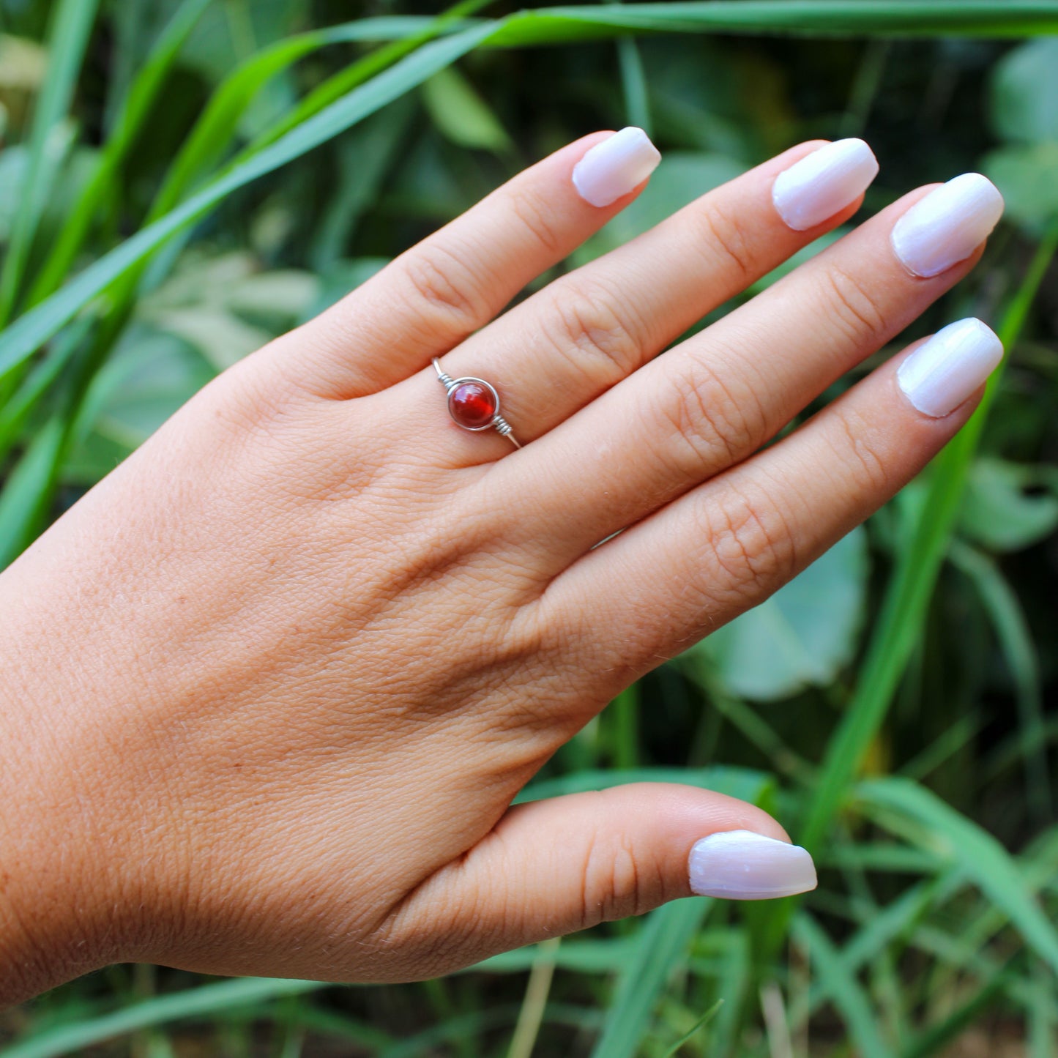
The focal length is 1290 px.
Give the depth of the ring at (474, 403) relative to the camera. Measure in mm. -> Approximately 185 millimeters.
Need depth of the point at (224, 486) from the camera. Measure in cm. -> Maybe 18.7 centimeters.
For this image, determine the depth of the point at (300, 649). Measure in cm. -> It's 18.1 centimeters away.
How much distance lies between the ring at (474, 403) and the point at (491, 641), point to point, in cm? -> I'd say 3.4 centimeters.
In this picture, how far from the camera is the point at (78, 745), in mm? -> Looks like 173 millimeters.
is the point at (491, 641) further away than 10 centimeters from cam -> yep
